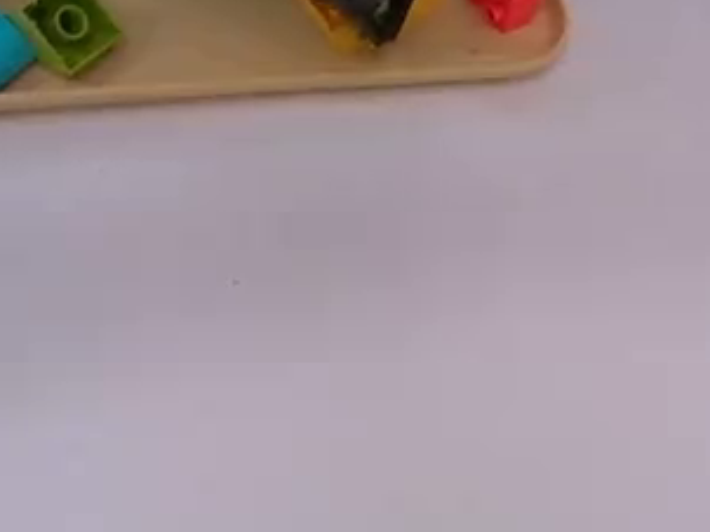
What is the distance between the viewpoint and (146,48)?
42.8 centimetres

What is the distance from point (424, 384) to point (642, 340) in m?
0.10

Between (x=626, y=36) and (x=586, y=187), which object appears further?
(x=626, y=36)

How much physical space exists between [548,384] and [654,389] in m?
0.04

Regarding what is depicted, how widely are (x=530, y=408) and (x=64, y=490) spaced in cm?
17.3

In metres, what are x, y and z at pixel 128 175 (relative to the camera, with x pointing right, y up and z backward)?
(-0.092, 0.037, -0.399)

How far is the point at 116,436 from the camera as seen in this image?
346 mm

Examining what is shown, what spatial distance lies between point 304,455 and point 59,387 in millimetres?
93

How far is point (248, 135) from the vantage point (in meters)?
0.41

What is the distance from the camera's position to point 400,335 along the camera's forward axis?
0.37m

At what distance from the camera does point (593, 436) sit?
35.6cm

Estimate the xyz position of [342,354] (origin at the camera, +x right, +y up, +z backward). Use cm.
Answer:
(-0.4, -3.5, -36.6)

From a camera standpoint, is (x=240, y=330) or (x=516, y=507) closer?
(x=516, y=507)

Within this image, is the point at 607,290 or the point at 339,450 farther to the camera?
the point at 607,290

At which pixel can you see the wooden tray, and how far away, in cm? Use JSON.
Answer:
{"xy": [201, 74], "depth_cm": 42.4}

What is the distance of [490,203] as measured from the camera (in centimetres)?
40.4

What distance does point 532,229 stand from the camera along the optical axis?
400mm

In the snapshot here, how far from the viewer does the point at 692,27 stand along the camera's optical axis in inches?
18.34
